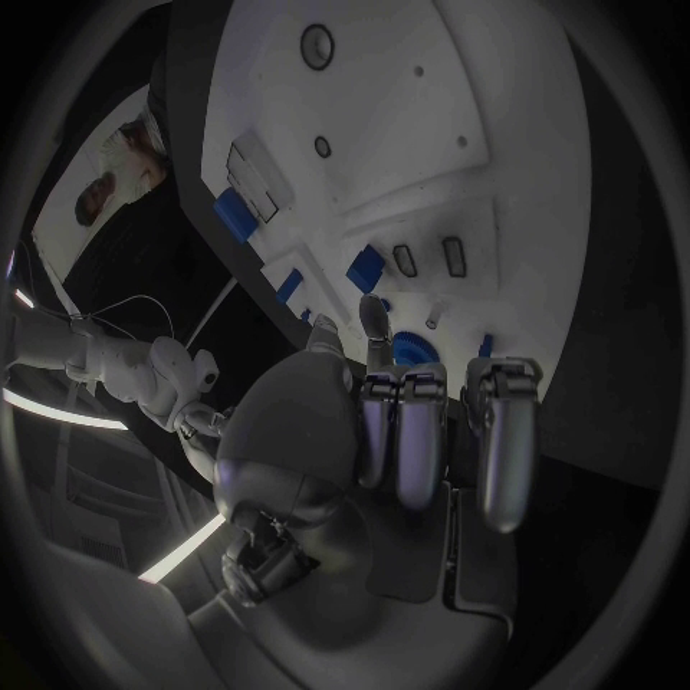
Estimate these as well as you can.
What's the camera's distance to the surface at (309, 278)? 24.0 cm
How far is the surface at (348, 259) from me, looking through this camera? 18.0 cm
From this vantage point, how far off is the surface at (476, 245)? 9.2 cm
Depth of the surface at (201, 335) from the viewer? 118.1 cm
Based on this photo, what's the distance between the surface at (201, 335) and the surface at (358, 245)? 147.5 cm
